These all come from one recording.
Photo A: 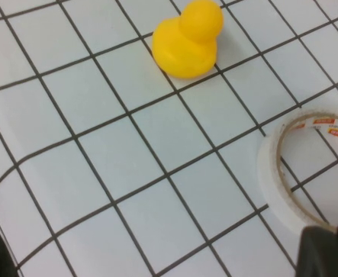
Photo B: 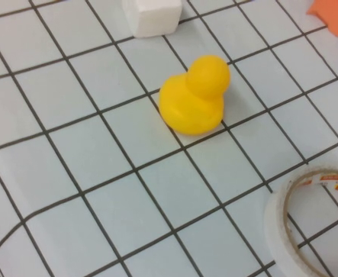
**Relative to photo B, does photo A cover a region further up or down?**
down

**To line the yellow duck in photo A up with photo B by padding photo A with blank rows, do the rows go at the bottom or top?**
top

